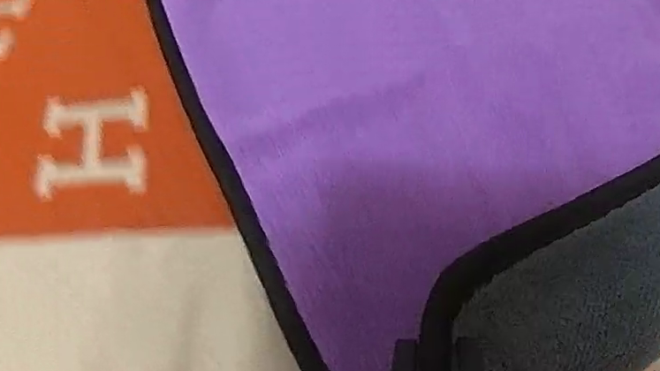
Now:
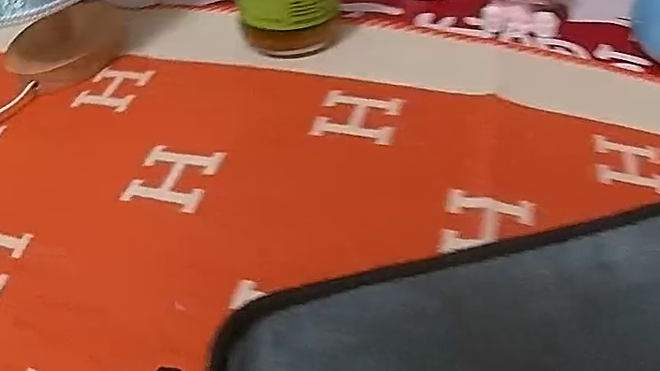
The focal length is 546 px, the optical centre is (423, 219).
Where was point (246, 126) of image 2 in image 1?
out of view
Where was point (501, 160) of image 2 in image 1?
out of view
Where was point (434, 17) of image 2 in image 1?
out of view
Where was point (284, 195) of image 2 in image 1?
out of view
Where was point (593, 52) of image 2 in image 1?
out of view
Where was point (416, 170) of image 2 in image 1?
out of view
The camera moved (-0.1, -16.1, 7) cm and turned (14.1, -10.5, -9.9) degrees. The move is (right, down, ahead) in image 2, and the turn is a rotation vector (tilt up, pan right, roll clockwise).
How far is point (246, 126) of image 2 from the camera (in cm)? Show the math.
In image 1: out of view, so can't triangulate
Estimated depth ≈ 30.8 cm
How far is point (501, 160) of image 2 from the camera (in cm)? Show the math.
In image 1: out of view, so can't triangulate
Estimated depth ≈ 31.3 cm
